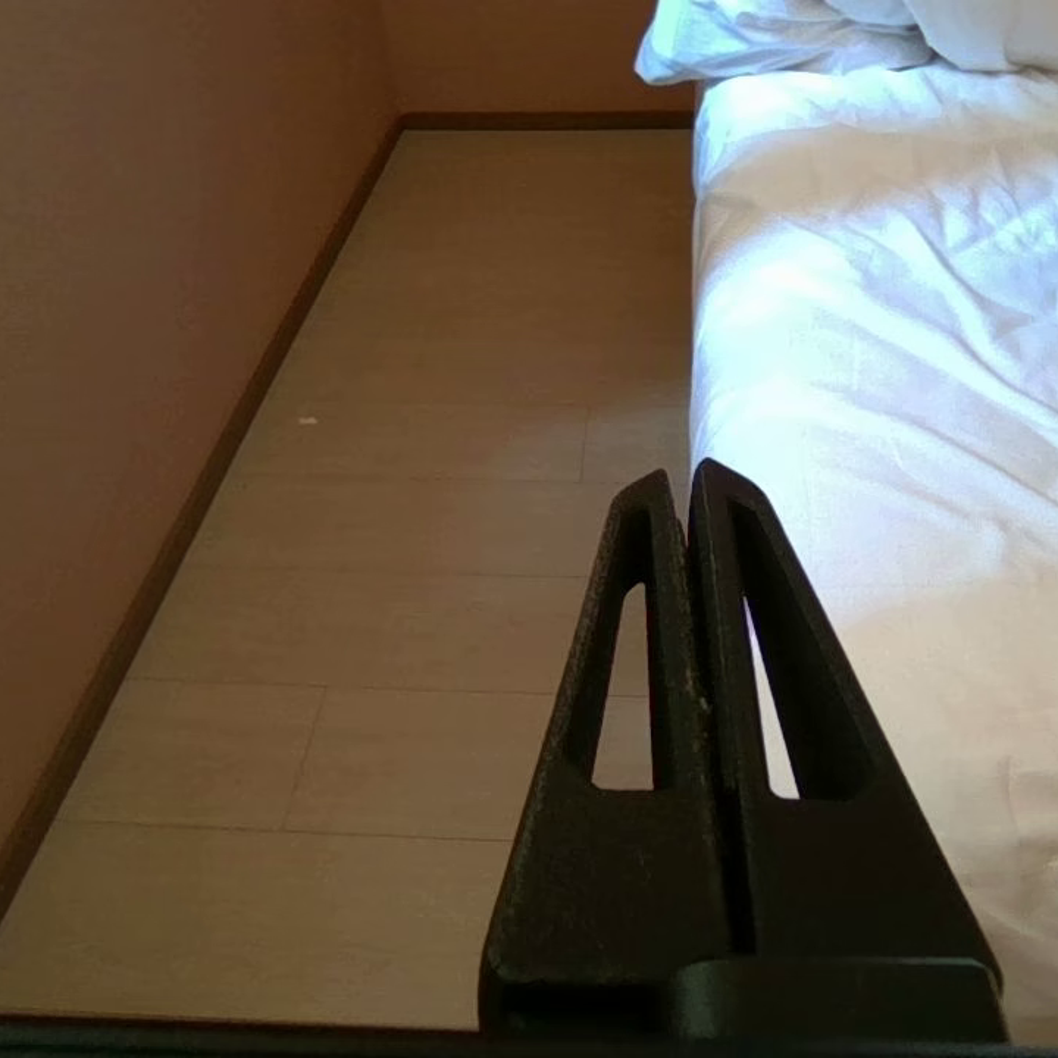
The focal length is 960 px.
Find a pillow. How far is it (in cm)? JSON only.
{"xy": [828, 41], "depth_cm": 106.1}
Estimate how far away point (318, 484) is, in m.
1.499
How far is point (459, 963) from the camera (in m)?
0.964
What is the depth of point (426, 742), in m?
1.155
